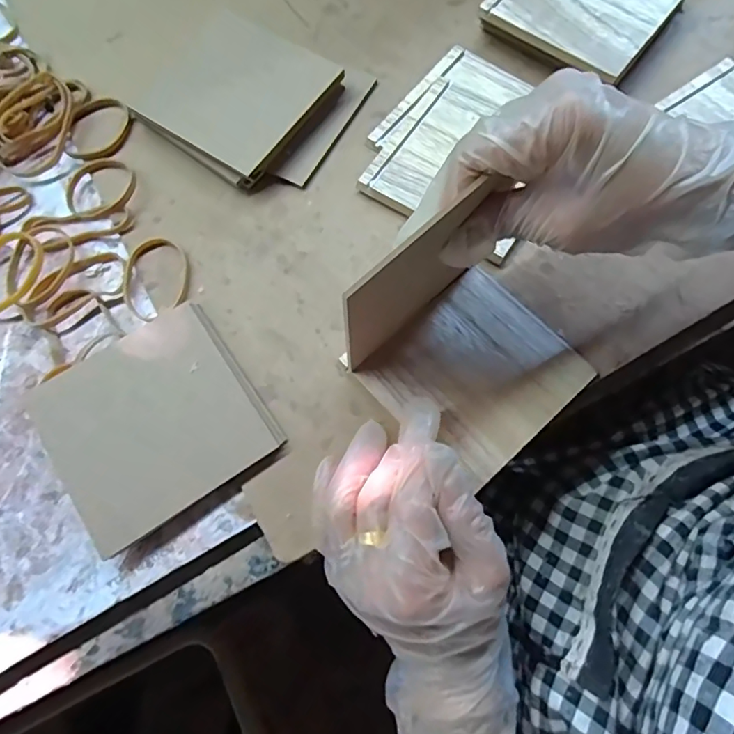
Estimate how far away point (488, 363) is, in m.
0.302
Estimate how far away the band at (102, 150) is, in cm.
36.7
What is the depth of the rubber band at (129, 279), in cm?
33.1
